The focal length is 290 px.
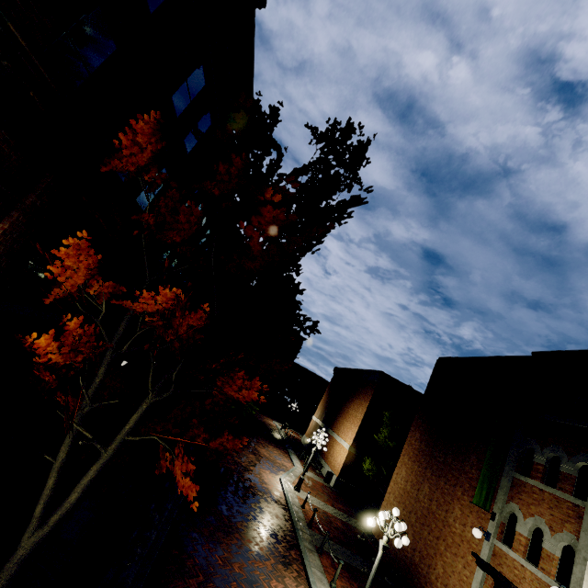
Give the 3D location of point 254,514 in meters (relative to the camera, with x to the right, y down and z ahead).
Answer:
(-1.78, 9.85, 13.10)

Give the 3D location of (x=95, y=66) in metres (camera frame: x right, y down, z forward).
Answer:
(-4.29, -4.90, 6.34)

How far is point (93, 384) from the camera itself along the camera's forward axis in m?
6.10

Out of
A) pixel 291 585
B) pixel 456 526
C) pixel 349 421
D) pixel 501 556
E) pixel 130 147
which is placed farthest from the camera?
pixel 349 421

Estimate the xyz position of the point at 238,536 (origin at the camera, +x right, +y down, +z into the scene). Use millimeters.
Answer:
(-2068, 9006, 10938)

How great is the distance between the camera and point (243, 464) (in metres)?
18.6

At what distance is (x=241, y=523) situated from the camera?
11.9 meters

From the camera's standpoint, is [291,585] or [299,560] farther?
[299,560]

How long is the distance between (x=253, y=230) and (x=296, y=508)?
16.5 metres

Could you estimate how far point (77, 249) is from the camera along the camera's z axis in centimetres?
488

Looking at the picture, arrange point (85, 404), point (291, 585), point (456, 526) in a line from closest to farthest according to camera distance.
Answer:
point (85, 404) < point (291, 585) < point (456, 526)

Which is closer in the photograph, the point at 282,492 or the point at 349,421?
the point at 282,492

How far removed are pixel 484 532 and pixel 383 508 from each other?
746 cm

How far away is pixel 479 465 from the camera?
13141mm

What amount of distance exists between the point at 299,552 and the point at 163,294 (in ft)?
42.5

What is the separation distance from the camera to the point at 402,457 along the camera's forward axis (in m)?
18.2

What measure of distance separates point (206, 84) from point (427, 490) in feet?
67.7

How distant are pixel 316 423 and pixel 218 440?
3313 cm

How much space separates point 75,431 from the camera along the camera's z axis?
5.83 m

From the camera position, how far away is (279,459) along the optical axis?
24281 mm

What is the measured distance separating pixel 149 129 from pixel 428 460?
1901 centimetres

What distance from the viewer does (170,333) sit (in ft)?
18.2

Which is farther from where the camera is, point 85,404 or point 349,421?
point 349,421
